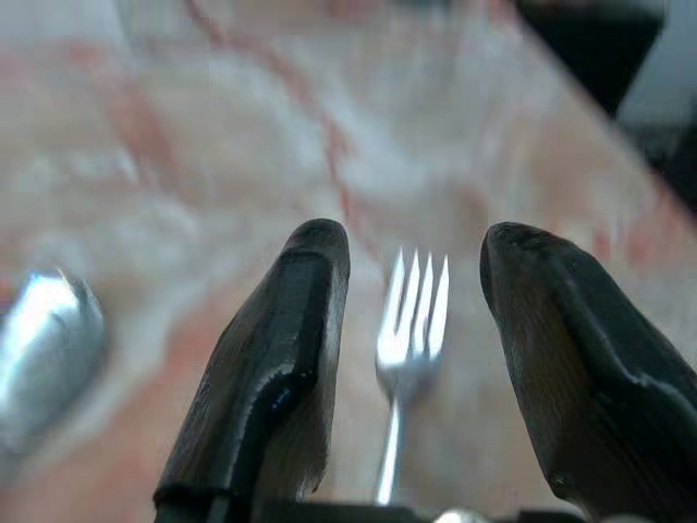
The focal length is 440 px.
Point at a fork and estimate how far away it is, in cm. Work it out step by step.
Pixel: (410, 342)
Edge pixels: (377, 373), (429, 384)
Span in pixels = sqrt((429 - 377)^2 + (384 - 373)^2) = 53 px
Real span ≈ 1.8 cm
Distance = focal length * real span / span in pixels = 440 * 1.8 / 53 = 14.9 cm
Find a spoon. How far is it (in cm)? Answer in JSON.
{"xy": [51, 327], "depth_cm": 13.8}
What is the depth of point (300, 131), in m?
0.254
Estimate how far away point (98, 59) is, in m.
0.307
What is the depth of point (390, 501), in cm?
12.2
